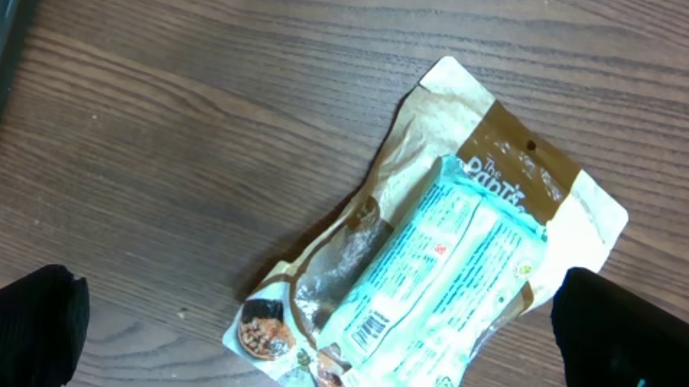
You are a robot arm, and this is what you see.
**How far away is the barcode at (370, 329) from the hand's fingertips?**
18.1 cm

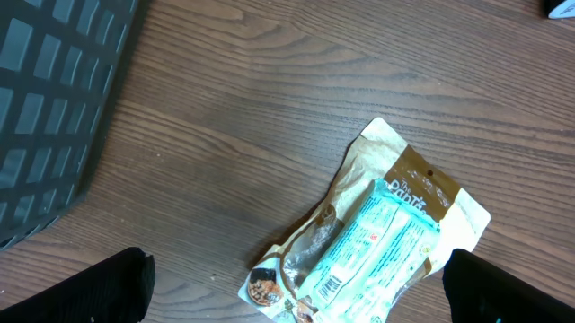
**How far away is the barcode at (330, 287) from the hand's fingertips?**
18.1 cm

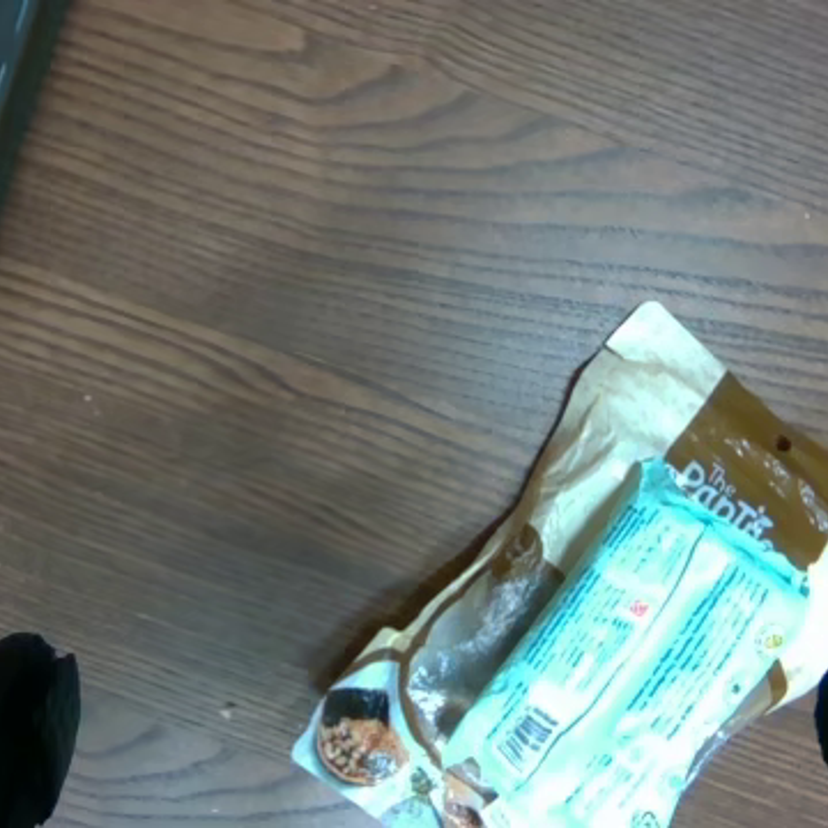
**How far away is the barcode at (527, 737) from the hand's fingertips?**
18.1 cm

